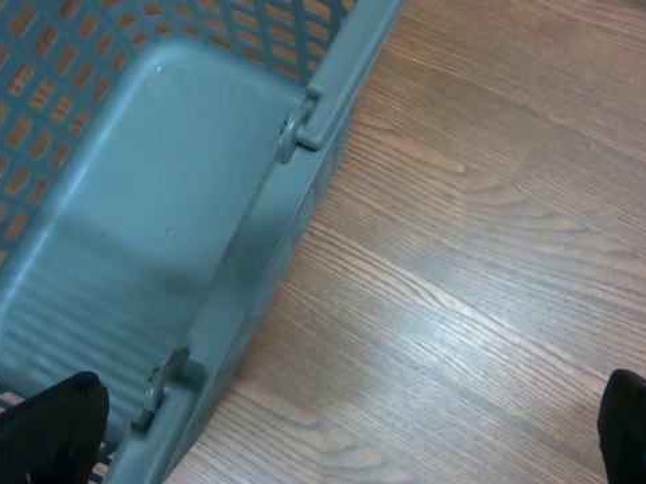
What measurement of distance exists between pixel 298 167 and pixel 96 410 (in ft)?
0.323

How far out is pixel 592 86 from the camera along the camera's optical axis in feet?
1.450

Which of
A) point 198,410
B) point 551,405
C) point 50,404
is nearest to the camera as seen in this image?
point 50,404

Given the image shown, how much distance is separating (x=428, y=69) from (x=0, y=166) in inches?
16.06

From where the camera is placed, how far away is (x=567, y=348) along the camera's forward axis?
396 mm

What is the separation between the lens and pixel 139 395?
40.2 cm

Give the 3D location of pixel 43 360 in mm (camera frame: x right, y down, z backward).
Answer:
(-258, 110, -412)

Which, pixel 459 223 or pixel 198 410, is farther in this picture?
pixel 459 223

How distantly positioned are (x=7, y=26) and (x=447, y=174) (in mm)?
377

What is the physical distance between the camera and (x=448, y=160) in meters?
0.436

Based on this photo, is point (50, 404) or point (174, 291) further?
point (174, 291)

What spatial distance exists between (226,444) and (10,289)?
251mm

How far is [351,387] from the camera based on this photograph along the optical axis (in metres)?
0.403

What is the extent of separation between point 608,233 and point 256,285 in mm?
402

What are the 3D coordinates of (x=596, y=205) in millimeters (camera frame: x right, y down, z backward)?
(271, -37, -419)

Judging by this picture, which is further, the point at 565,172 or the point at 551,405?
the point at 565,172

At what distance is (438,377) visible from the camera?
1.311ft

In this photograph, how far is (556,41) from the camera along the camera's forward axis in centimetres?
45.4

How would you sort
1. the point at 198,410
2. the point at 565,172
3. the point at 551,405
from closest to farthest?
the point at 198,410, the point at 551,405, the point at 565,172

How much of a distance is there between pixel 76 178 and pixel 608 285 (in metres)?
0.529

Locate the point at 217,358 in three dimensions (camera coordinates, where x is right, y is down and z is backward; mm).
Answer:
(-35, 39, -147)

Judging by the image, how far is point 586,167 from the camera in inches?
16.81

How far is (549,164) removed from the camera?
0.429 metres
